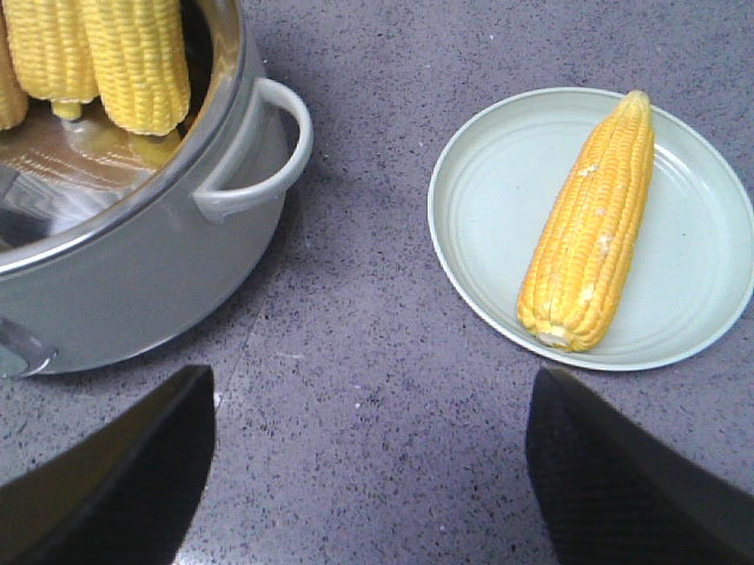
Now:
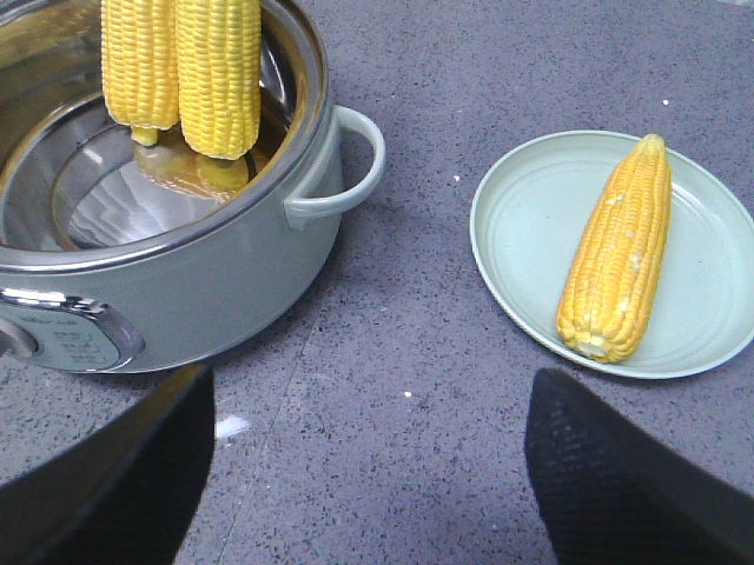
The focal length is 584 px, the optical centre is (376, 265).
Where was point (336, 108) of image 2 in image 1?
[258, 80]
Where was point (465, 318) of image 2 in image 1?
[423, 302]
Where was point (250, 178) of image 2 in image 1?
hidden
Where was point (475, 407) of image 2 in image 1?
[428, 400]
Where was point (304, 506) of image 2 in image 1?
[243, 508]
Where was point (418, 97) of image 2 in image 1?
[382, 50]
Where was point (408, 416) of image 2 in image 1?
[356, 410]
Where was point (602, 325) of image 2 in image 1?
[563, 315]
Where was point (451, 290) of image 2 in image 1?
[409, 271]
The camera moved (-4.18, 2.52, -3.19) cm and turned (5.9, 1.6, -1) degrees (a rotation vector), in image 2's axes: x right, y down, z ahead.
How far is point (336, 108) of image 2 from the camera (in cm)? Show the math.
Same point in image 1: (258, 80)
Lens distortion: small
Without the rotation = (258, 80) rotated by (-5.9, -1.6, 1) degrees = (247, 141)
Shift in x = 247 − 336 = -89 px
Pixels from centre = 247 − 376 = -129 px
Depth = (focal length × move right − pixels from centre × move ahead) / shift = (584 × (-4.18) − (-129) × (-3.19)) / (-89) = (-2441.12 − 411.51) / (-89) = -2852.63 / (-89) = 32.1 cm
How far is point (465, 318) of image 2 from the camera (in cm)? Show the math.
Same point in image 1: (423, 302)
Lens distortion: small
Without the rotation = (423, 302) rotated by (-5.9, -1.6, 1) degrees = (406, 364)
Shift in x = 406 − 465 = -59 px
Pixels from centre = 406 − 376 = 30 px
Depth = (focal length × move right − pixels from centre × move ahead) / shift = (584 × (-4.18) − 30 × (-3.19)) / (-59) = (-2441.12 − (-95.7)) / (-59) = -2345.42 / (-59) = 39.8 cm
